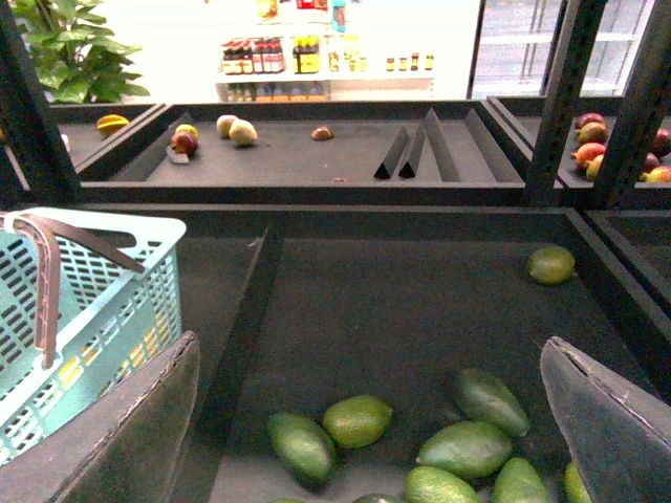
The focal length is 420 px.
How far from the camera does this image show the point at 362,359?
624 millimetres

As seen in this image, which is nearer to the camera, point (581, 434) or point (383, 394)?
point (581, 434)

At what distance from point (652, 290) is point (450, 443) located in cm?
42.9

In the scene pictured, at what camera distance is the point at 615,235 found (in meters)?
0.757

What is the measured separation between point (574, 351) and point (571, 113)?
83.8 cm

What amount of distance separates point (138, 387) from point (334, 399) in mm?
517

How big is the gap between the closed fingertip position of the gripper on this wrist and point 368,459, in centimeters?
44.4

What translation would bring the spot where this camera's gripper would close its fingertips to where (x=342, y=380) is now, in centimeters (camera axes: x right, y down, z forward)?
(0.1, 15.4, 49.2)

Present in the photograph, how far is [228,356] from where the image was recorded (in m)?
0.562

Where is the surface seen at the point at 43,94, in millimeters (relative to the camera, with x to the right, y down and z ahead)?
(-600, -333, 849)

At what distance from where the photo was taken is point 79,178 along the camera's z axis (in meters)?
1.033

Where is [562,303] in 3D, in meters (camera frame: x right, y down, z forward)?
(0.392, 0.081, 0.718)

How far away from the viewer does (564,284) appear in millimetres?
758

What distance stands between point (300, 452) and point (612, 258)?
1.985 feet

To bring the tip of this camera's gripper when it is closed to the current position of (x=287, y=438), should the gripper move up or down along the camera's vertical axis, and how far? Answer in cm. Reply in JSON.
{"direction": "down", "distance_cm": 18.3}

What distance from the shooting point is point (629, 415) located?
2.88 inches

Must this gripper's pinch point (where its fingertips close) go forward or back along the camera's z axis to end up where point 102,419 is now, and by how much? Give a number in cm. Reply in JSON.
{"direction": "back", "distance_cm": 3.1}

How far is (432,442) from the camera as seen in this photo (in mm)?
462

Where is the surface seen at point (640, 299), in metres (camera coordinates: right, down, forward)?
(0.455, 0.064, 0.618)

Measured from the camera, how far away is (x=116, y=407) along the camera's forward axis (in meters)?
0.072

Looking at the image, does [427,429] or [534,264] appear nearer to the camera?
[427,429]

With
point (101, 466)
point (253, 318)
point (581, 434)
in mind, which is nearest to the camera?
point (101, 466)

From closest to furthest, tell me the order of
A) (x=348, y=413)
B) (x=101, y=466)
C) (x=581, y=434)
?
1. (x=101, y=466)
2. (x=581, y=434)
3. (x=348, y=413)

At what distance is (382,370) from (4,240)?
54.5cm

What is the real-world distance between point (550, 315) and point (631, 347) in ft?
0.384

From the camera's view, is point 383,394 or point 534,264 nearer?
point 383,394

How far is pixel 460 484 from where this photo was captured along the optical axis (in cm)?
41.1
